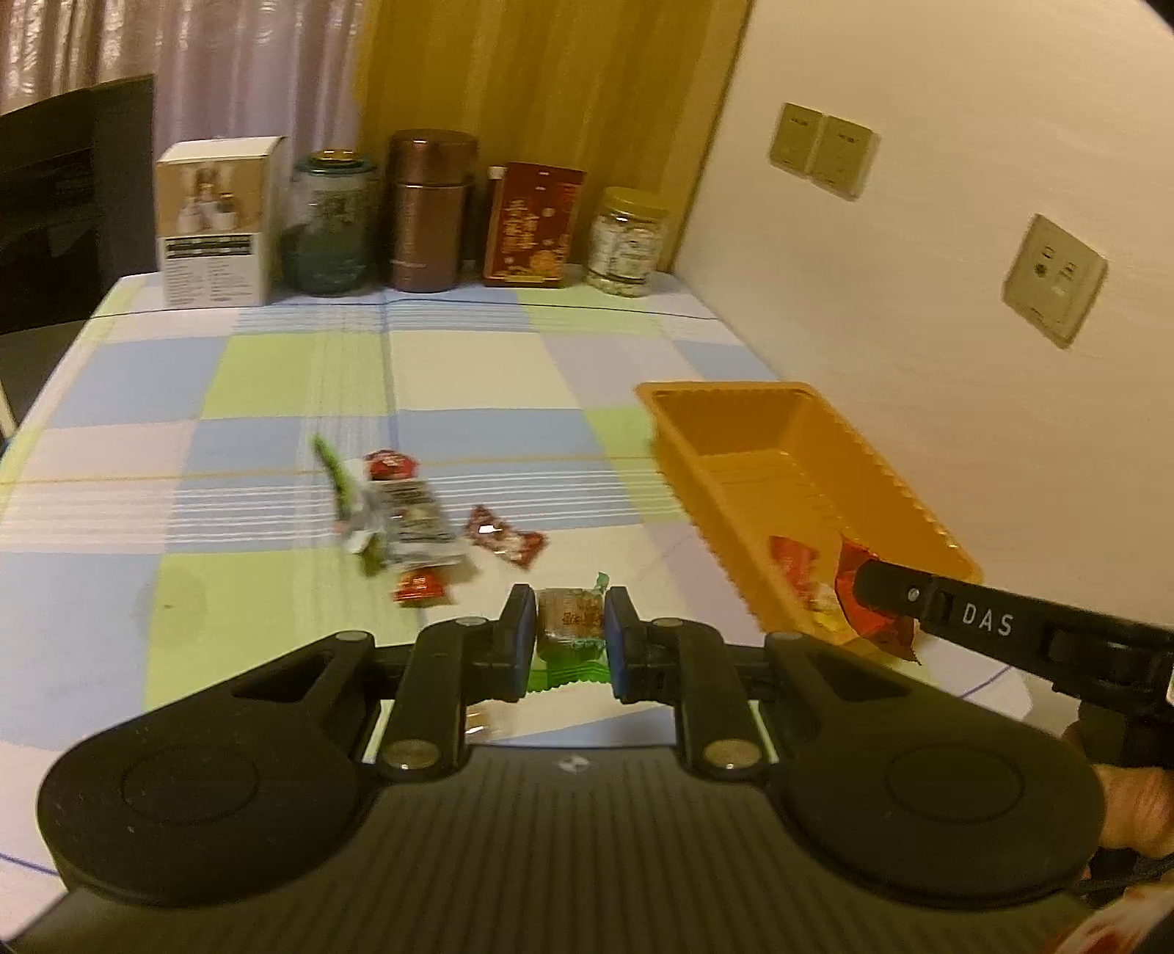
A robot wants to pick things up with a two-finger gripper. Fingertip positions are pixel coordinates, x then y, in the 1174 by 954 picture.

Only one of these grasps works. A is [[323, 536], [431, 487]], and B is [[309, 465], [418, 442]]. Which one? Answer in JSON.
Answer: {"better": "A", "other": "off_balance"}

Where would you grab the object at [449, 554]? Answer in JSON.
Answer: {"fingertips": [[324, 535], [445, 503]]}

